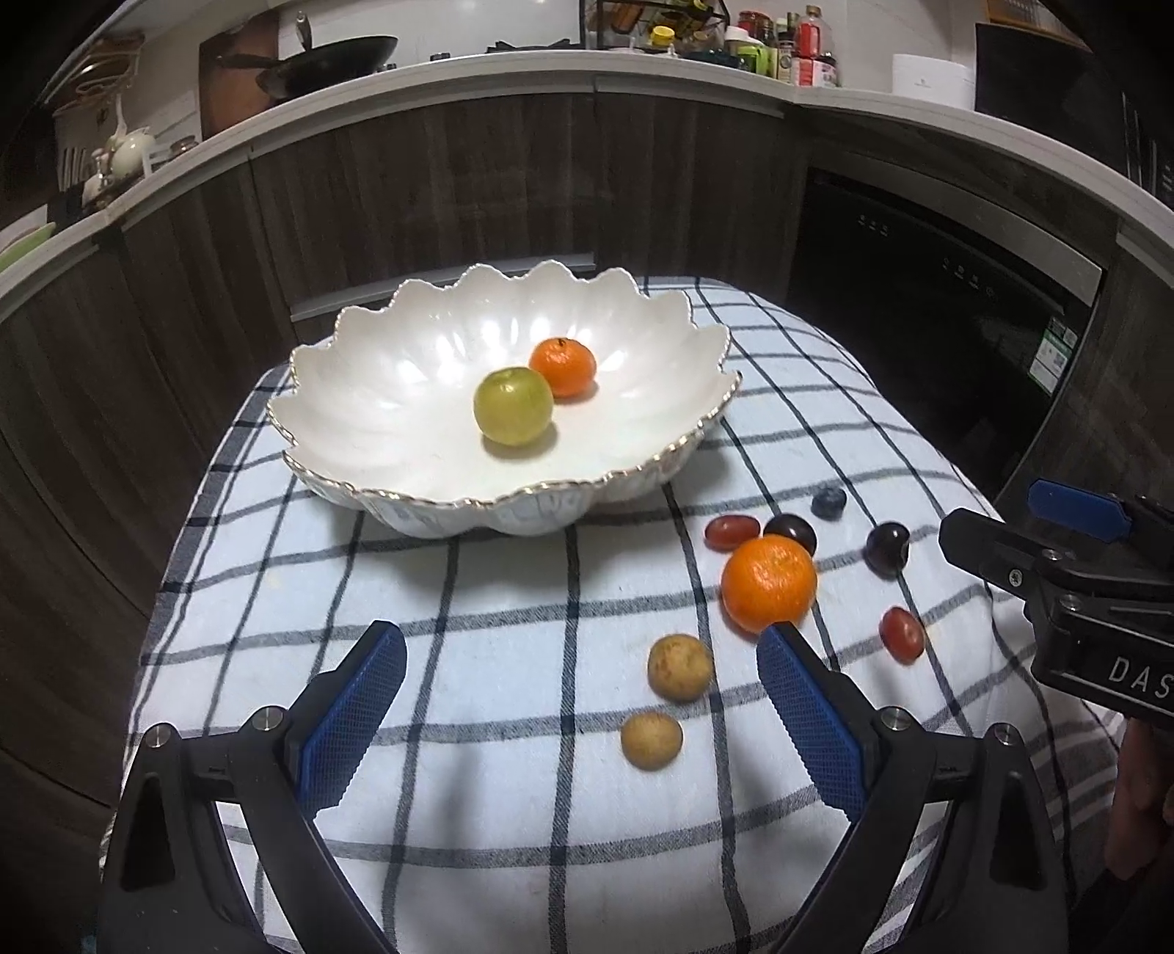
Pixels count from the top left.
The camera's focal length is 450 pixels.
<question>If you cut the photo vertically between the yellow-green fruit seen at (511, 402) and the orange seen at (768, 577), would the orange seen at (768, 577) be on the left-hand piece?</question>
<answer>no</answer>
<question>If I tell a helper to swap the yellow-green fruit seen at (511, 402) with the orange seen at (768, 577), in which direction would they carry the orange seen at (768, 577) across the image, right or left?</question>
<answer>left</answer>
